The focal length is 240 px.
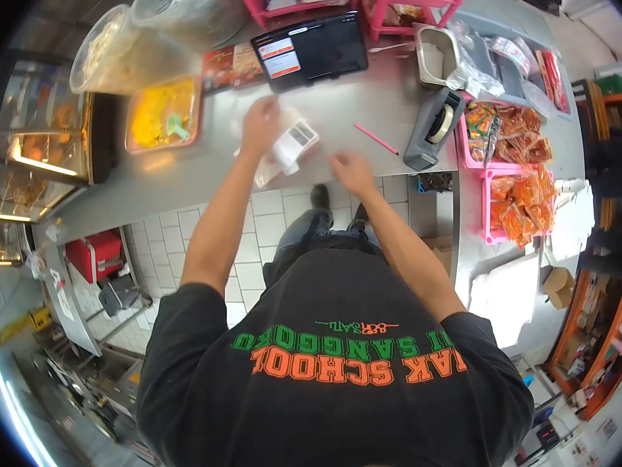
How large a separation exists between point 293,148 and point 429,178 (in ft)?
2.835

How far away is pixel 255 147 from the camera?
1.349 feet

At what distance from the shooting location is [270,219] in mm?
1434

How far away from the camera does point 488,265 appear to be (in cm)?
55.2

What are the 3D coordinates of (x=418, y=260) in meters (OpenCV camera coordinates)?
(0.187, 0.047, 0.386)

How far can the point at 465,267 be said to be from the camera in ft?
1.867

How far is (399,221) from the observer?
1.369 ft

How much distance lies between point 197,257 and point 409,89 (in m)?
0.631

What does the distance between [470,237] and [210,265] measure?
2.057ft

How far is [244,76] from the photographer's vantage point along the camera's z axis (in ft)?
1.637

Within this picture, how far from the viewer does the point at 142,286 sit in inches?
55.33

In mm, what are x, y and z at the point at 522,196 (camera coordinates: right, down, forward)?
(556, -99, 441)

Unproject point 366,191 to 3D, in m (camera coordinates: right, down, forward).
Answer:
(0.109, -0.083, 0.455)

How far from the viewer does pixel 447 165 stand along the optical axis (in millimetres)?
517

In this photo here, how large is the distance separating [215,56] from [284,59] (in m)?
0.232

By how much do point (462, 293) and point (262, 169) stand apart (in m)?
0.646

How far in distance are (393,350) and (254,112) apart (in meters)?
0.450

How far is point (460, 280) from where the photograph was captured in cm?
57.9
